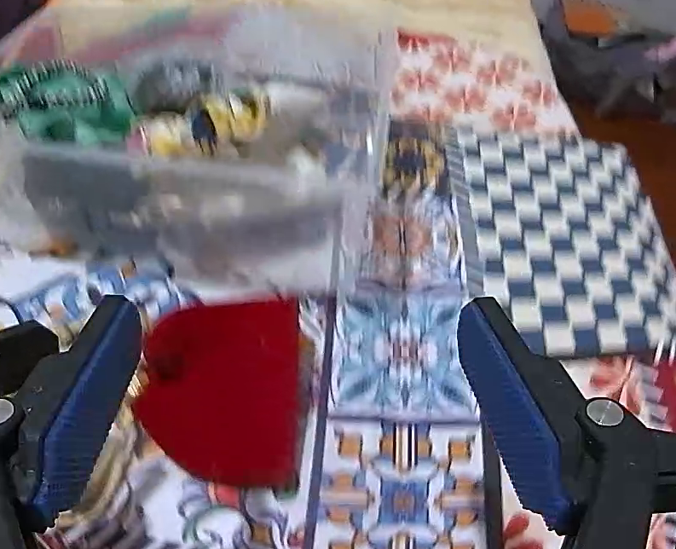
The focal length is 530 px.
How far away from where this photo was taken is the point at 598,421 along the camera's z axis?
0.076 metres

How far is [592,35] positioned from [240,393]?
4.332 ft

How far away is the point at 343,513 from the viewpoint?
0.605ft

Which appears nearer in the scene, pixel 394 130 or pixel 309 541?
pixel 309 541

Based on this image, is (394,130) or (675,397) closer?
(675,397)

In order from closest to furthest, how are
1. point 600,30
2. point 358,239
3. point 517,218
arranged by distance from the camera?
point 358,239
point 517,218
point 600,30

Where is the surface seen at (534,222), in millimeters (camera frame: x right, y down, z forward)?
(111, -26, 283)

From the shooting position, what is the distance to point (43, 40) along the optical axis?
0.304m

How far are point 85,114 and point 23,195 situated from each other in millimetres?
56

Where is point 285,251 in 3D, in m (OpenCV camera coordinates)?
(-0.023, -0.010, 0.231)

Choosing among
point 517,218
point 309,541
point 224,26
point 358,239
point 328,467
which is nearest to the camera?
point 309,541

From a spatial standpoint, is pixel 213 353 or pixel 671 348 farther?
pixel 671 348

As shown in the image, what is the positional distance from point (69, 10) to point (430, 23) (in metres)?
0.407

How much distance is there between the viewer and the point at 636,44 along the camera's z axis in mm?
1083

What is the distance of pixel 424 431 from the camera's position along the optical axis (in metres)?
0.209

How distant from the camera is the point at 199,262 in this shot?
0.250 meters

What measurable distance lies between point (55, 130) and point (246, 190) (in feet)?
0.324

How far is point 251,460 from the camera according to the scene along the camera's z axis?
18.5 cm

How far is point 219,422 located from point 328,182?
9.9cm

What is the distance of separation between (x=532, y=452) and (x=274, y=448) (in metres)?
0.126

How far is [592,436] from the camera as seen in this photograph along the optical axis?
74mm

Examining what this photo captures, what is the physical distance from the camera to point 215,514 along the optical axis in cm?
18.1

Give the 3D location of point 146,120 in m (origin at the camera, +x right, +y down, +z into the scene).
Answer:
(-0.092, -0.072, 0.234)
